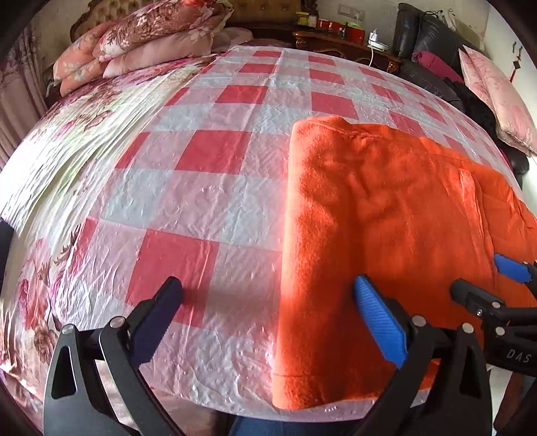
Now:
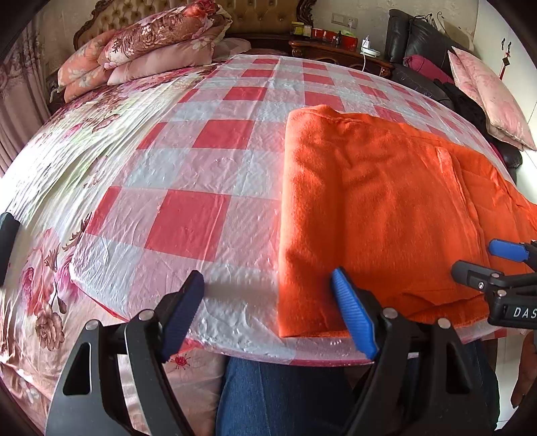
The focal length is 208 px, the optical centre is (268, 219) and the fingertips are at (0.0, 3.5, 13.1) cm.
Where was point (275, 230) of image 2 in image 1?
[272, 293]
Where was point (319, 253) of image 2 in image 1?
[325, 322]
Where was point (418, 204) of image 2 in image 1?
[438, 245]
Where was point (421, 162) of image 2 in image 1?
[443, 188]
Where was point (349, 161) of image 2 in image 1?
[365, 189]
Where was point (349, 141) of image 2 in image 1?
[365, 161]
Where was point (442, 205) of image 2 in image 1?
[462, 243]
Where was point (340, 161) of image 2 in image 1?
[355, 189]
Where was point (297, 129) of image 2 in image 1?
[305, 146]
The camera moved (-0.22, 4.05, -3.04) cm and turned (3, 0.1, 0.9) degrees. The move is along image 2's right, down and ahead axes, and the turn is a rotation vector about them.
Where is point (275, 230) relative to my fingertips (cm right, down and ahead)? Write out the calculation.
In image 1: (272, 293)
Lens distortion: small
Corrected for the turn = (272, 293) rotated by (-3, -0.1, -0.9) degrees = (273, 305)
Shift in y = 305 - 230 = 75 px
Pixels from centre = 305 - 219 = 86 px
Depth = (focal length × move down - pixels from centre × move ahead) / shift = (208 × 4.05 - 86 × (-3.04)) / 75 = (842.4 - (-261.44)) / 75 = 1103.84 / 75 = 14.7 cm
Right of the camera = (x - centre x) × depth / focal length = (275 - 268) × 14.7 / 208 = 0.5 cm
Down from the camera = (y - centre y) × depth / focal length = (230 - 219) × 14.7 / 208 = 0.8 cm
From the fingertips = (right, down, depth) - fingertips = (0.5, 0.8, 14.7) - (0.0, 3.5, 13.1) = (0.5, -2.7, 1.6) cm
Between the fingers? no
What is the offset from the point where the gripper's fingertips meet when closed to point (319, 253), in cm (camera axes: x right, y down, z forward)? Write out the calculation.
In image 1: (325, 322)
Lens distortion: too large to triangulate
Depth ≈ 11.8 cm
Right of the camera = (x - centre x) × depth / focal length = (319 - 268) × 11.8 / 208 = 2.9 cm
Down from the camera = (y - centre y) × depth / focal length = (253 - 219) × 11.8 / 208 = 1.9 cm
From the fingertips = (right, down, depth) - fingertips = (2.9, 1.9, 11.8) - (0.0, 3.5, 13.1) = (2.9, -1.6, -1.3) cm
Between the fingers? maybe
